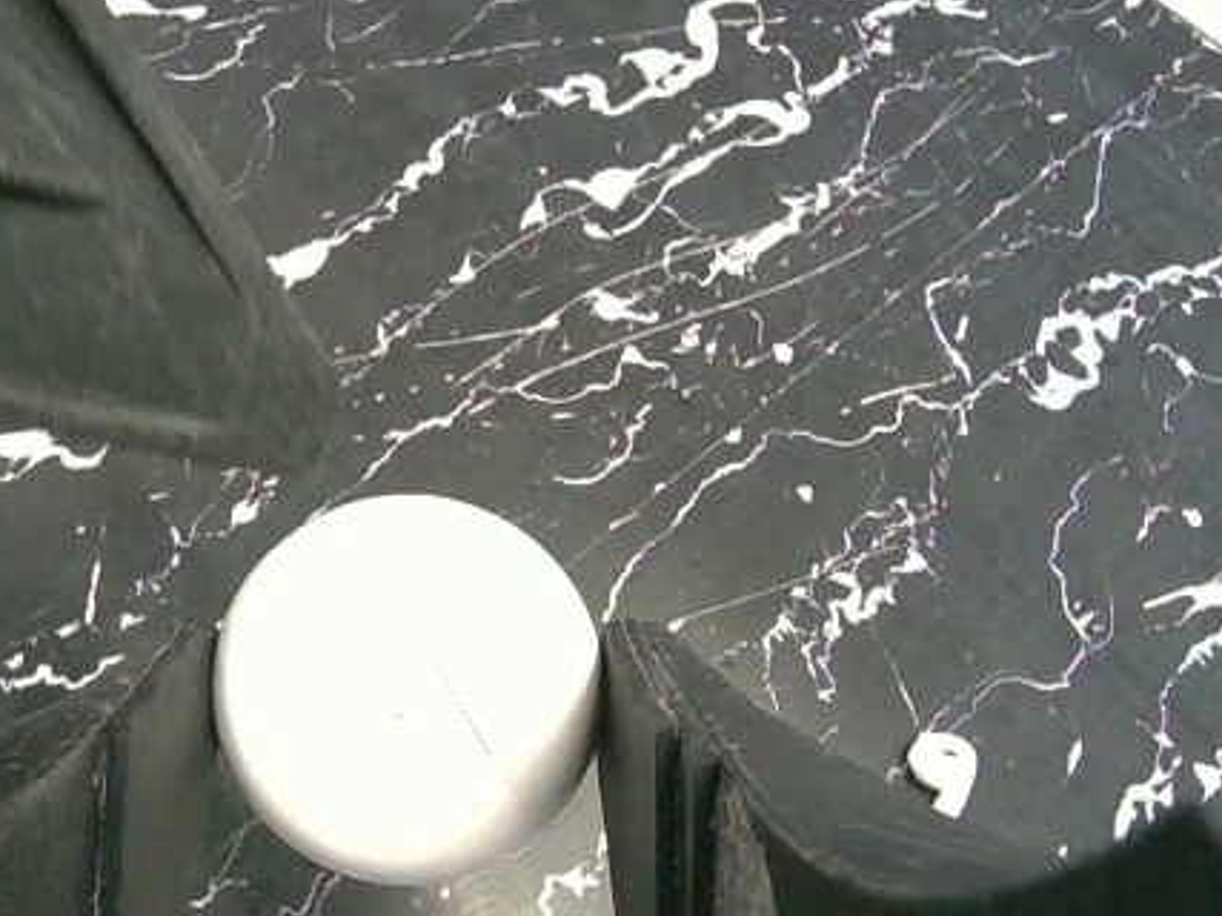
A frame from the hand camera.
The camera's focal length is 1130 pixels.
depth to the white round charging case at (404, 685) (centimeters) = 13.4
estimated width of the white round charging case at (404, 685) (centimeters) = 4.7
